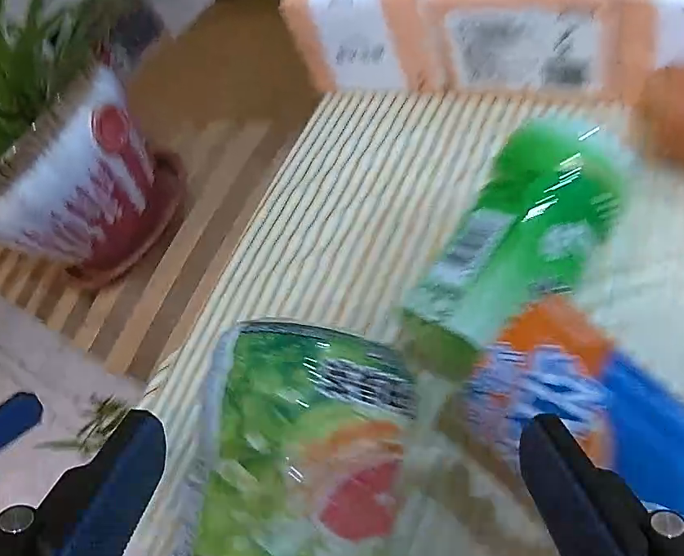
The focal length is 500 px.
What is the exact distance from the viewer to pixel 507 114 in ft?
1.001

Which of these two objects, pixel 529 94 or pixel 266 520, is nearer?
pixel 266 520

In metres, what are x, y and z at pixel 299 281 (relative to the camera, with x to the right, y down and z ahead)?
(-0.024, 0.002, 0.293)

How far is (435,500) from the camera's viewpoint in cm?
20.4

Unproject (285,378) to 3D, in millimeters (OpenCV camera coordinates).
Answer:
(-19, 33, 163)

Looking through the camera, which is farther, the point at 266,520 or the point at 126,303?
the point at 126,303

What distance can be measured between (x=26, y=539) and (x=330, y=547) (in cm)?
10.8

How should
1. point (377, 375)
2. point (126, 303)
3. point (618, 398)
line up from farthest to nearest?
point (126, 303) > point (377, 375) > point (618, 398)

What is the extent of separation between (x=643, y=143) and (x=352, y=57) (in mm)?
205

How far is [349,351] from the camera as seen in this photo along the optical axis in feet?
0.563

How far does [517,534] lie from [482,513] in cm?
1.8

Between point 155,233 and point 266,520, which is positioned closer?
point 266,520

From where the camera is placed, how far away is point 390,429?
0.169m

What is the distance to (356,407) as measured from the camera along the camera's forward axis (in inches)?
6.46

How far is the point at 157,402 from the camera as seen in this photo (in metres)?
0.285

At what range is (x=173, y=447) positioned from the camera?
0.864 ft

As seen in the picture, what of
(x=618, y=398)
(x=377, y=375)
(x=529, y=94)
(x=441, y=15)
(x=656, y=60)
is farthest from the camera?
(x=529, y=94)

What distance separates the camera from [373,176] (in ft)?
1.037

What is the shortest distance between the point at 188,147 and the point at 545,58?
330 millimetres

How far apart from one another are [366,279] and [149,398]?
0.151 m

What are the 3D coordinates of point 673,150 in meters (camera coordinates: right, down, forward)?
(0.183, -0.070, 0.228)

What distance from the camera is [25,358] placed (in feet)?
4.911

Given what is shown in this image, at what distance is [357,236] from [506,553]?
0.191 m
